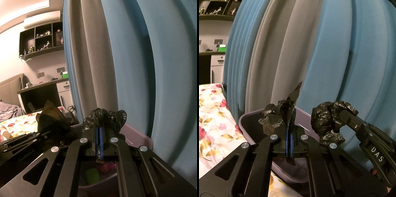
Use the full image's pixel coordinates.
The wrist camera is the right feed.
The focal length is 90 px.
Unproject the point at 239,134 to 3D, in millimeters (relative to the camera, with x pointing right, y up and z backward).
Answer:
(-152, -99, -198)

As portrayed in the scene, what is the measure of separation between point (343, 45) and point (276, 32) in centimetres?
26.4

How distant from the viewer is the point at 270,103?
0.421 m

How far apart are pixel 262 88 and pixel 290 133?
0.346m

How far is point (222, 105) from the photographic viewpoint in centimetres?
26.4

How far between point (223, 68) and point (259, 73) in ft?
3.312

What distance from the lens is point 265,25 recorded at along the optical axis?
26.8cm

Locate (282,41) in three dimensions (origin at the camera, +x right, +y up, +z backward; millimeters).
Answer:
(-55, 229, -316)

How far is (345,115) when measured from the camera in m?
0.127

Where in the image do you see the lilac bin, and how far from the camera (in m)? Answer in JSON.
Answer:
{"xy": [244, 121], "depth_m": 0.212}

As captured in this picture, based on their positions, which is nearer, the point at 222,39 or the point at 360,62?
the point at 360,62

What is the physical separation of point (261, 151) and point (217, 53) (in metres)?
1.328

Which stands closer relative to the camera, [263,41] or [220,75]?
[263,41]

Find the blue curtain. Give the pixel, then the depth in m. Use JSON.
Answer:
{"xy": [343, 60], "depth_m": 0.239}

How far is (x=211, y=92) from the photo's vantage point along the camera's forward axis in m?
0.291

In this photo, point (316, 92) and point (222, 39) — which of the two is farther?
point (222, 39)

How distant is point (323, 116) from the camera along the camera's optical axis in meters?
0.147

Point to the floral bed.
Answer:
(199, 113)

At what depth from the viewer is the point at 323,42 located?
0.833 ft

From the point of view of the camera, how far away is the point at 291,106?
0.095 metres
